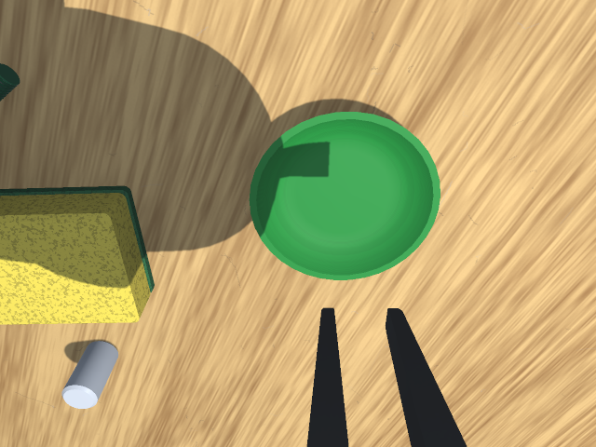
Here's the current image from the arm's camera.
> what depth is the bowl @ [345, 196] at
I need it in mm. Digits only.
205
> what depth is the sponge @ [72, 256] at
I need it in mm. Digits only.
195
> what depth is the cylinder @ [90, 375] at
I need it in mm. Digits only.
238
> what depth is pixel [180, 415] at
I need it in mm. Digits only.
293
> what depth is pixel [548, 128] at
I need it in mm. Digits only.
191
